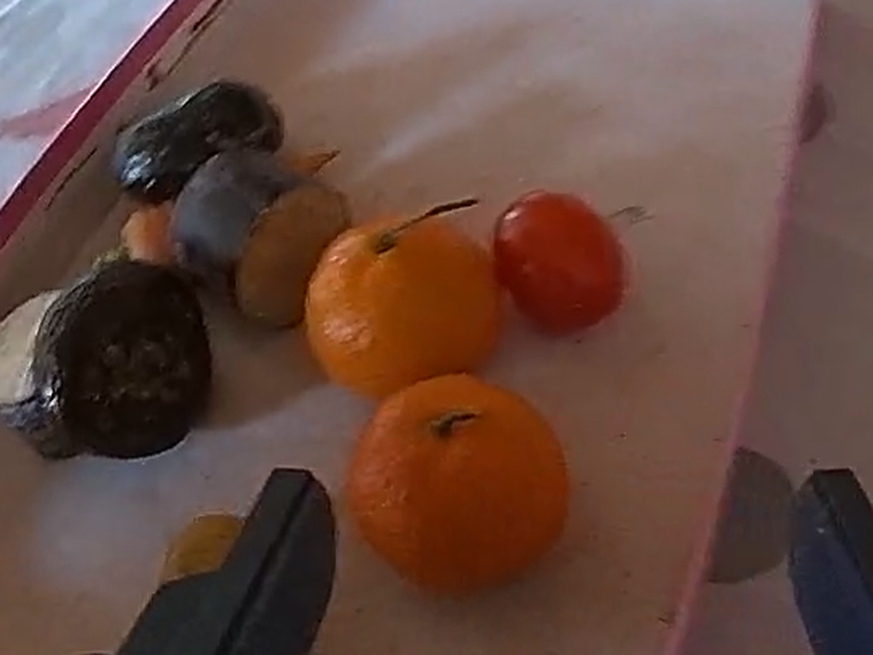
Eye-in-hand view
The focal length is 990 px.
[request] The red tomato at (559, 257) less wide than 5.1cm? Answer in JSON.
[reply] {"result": true}
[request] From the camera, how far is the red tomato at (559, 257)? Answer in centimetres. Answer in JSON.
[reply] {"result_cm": 21}
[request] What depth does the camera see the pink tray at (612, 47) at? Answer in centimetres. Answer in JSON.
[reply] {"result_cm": 29}
